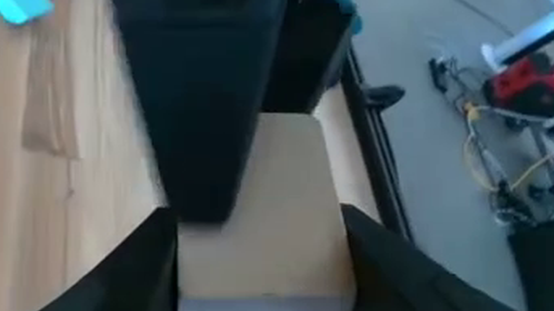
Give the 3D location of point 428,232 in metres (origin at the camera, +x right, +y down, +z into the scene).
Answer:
(0.605, 0.315, 2.277)

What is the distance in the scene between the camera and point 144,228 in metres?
0.091

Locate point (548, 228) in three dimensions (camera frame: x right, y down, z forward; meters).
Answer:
(1.229, 0.332, 2.648)

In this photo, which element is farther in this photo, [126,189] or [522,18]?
[522,18]

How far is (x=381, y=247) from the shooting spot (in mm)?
89

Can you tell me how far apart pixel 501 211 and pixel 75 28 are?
269.5 cm

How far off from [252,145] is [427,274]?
0.139 ft

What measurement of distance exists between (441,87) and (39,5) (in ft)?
9.651

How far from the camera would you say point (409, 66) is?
297.7 centimetres

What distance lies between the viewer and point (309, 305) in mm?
92

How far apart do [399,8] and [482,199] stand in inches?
49.66

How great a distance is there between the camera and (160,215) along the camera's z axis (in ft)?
0.317

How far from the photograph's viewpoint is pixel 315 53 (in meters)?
0.152

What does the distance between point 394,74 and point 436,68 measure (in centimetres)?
44.1

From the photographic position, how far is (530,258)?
8.621 ft

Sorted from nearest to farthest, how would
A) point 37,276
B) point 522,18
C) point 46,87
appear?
point 37,276 < point 46,87 < point 522,18

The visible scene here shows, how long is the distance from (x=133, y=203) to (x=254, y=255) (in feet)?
0.924

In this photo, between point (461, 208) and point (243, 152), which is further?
point (461, 208)

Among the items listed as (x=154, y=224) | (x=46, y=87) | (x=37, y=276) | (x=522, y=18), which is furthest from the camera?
(x=522, y=18)

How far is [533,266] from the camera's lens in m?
2.593

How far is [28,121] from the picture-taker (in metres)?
0.328

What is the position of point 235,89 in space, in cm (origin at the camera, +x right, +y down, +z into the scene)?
(-0.8, -1.2, 9.4)

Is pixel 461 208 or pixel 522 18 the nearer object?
pixel 461 208
